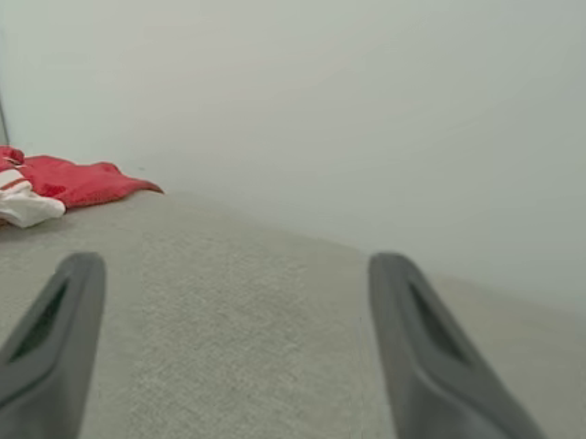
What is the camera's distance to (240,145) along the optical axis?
68.2 cm

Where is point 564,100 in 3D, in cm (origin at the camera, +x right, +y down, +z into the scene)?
(19.2, -8.5, 49.7)

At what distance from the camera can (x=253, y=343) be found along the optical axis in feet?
1.093

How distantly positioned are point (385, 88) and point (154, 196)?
214 mm

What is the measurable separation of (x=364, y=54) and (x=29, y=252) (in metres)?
0.318

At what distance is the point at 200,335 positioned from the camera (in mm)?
338

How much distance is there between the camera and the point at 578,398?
0.307 metres

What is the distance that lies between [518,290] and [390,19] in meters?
0.243

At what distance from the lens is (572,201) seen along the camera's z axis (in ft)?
1.695

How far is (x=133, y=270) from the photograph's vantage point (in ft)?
1.330

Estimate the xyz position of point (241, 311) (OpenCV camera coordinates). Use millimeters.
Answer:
(-29, 50, 364)

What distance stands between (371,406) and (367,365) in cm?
3.2

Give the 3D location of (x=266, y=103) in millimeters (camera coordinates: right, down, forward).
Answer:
(-27, -112, 646)

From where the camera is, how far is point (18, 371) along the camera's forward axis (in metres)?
0.080

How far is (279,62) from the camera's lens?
0.622 metres

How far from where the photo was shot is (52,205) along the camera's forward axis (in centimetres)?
45.6
